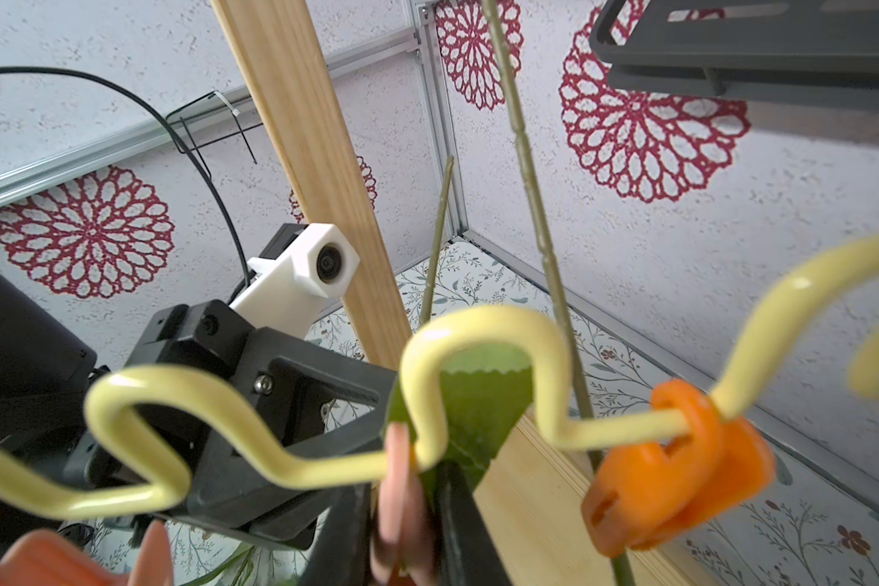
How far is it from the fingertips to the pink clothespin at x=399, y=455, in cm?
2.1
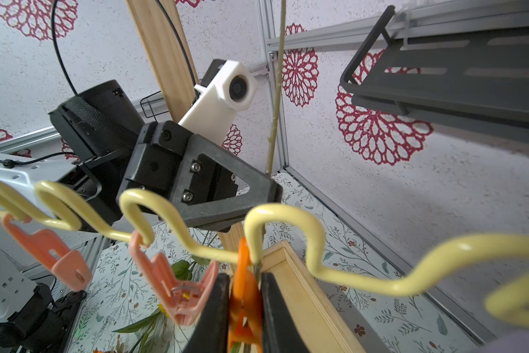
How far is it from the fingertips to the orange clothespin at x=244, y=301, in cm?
1.8
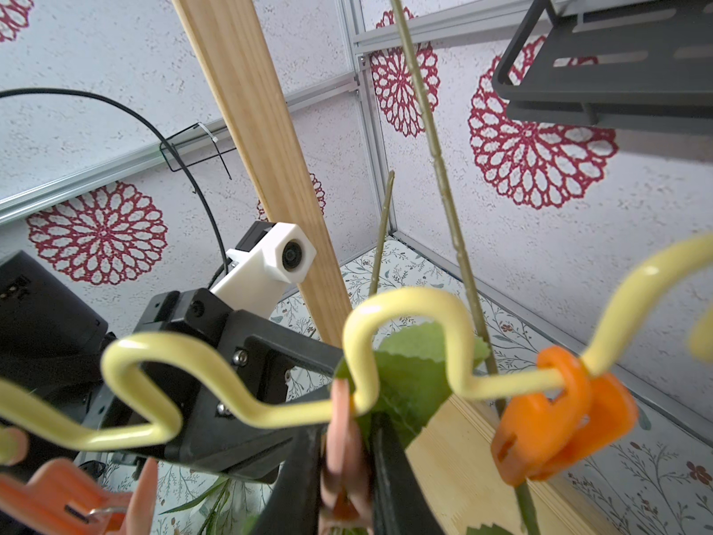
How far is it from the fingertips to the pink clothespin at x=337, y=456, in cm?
1.8
